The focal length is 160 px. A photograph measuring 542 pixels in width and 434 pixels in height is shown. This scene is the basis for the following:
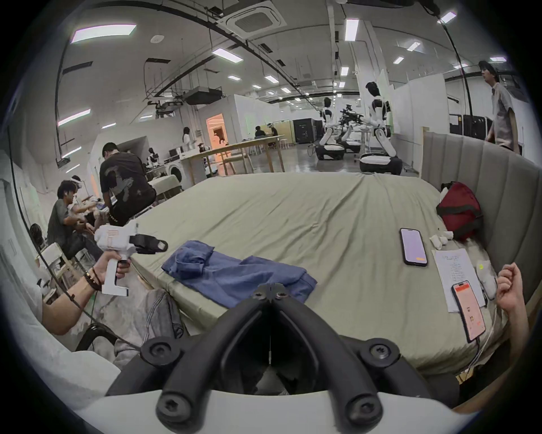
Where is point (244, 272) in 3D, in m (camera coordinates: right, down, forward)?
(-0.067, 0.139, 0.385)

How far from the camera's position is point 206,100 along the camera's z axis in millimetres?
5722

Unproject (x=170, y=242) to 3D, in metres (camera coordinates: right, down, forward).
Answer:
(-0.418, 0.107, 0.580)

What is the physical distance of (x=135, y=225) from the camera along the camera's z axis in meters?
0.384

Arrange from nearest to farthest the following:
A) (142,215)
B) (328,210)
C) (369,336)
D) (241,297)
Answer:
(369,336), (241,297), (328,210), (142,215)

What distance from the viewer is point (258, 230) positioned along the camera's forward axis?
1.880ft

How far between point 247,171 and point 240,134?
4.349m

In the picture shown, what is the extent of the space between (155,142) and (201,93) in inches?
120.42

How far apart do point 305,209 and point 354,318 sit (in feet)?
1.553

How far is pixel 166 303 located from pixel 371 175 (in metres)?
1.293

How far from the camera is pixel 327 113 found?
302.1cm

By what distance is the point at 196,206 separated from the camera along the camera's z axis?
910mm

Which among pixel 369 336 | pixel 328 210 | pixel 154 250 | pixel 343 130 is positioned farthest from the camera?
pixel 343 130

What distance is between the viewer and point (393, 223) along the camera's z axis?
1.535 feet

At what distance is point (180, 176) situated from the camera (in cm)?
274.4

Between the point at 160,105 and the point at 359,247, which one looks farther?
the point at 160,105

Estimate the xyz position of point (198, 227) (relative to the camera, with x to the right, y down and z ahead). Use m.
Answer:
(-0.320, 0.046, 0.660)

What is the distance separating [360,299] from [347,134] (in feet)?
16.667

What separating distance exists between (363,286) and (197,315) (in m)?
0.417

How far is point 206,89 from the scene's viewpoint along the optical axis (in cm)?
504.5

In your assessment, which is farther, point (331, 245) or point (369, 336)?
point (331, 245)

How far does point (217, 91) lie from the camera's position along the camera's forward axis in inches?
220.75

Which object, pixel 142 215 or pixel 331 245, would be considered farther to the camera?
pixel 142 215
